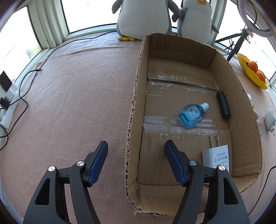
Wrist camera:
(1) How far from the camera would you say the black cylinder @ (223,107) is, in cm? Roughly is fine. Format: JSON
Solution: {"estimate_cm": 14}
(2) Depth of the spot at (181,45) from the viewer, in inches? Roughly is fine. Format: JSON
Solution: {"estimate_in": 7}
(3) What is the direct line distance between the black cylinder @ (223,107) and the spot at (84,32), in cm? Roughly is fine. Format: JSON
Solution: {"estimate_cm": 56}
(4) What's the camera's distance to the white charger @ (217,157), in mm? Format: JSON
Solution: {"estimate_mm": 89}
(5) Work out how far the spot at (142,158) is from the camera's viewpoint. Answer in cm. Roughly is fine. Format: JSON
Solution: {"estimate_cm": 12}
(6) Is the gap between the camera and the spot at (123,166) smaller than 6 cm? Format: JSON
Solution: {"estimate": false}
